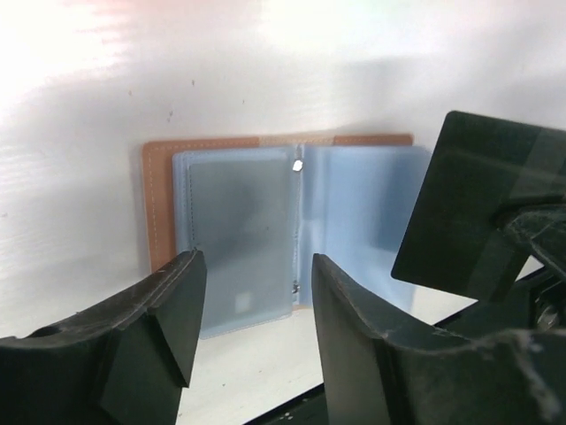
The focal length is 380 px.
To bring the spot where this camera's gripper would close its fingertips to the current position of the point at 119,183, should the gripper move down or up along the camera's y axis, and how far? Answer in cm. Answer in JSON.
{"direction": "up", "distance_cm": 3.1}

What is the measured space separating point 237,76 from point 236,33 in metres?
0.019

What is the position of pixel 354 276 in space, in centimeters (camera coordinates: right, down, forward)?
(4.3, 3.9, 23.6)

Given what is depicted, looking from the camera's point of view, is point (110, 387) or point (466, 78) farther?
point (466, 78)

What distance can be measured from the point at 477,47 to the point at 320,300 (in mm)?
220

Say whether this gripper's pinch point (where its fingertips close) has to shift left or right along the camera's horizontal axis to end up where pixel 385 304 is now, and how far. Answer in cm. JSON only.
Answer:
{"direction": "right", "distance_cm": 3.5}

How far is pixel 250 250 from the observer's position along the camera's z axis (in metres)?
0.203

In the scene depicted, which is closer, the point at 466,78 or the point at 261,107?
the point at 261,107

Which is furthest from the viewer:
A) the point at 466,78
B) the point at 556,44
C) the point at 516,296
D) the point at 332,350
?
the point at 516,296

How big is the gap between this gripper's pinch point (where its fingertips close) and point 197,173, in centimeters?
5.9

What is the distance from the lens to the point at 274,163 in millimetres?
200

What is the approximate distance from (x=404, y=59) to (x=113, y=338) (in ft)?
0.717

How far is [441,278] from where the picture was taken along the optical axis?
184 millimetres

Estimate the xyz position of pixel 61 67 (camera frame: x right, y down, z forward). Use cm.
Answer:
(-8.7, -5.7, 14.6)

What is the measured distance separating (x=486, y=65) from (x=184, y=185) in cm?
21.6

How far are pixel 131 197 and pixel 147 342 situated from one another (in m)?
0.104

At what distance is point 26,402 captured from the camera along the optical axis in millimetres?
47

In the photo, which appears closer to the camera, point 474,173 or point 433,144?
point 474,173

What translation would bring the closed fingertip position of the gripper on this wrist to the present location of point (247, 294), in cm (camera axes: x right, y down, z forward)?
(-1.0, 2.7, 6.2)

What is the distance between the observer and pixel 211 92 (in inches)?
6.98

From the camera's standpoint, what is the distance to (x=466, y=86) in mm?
255

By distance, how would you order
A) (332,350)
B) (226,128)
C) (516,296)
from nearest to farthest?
(332,350) → (226,128) → (516,296)

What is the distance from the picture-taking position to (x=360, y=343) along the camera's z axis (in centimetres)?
6.7

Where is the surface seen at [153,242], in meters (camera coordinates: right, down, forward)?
(-0.062, 0.014, 0.181)

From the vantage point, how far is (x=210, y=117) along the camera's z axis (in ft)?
0.590

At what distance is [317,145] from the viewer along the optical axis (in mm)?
209

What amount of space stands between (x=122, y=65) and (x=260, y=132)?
0.228ft
